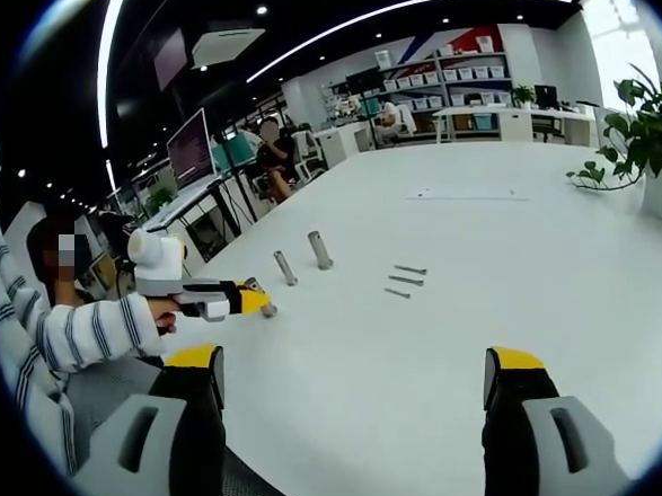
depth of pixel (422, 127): 15 feet.
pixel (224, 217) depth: 3 feet.
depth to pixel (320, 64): 16 feet.
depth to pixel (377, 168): 3 feet.
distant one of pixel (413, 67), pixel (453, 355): Pixel (413, 67).
